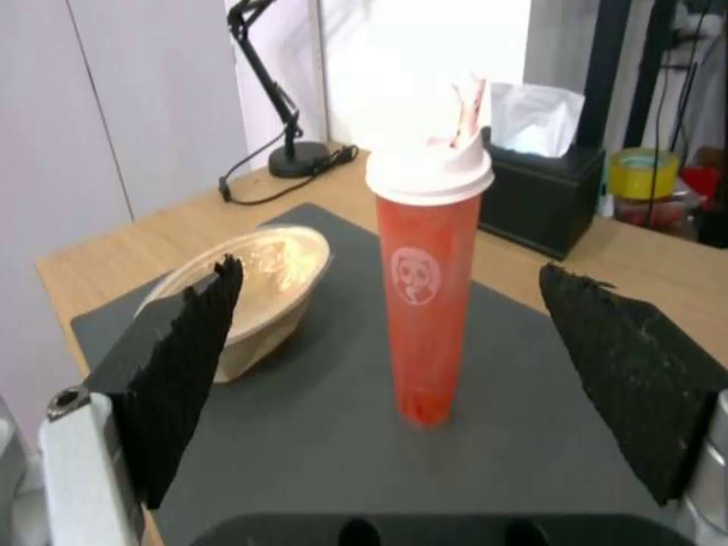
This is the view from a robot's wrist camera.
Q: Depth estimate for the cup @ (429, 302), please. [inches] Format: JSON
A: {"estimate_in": 10.7}
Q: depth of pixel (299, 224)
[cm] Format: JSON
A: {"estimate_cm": 65.5}
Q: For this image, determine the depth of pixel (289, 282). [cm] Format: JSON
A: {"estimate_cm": 45.9}
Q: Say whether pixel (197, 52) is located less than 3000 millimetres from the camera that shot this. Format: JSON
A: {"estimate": true}
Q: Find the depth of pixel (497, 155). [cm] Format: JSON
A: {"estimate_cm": 55.4}
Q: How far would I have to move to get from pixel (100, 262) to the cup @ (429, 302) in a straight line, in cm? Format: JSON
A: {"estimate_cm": 59.7}
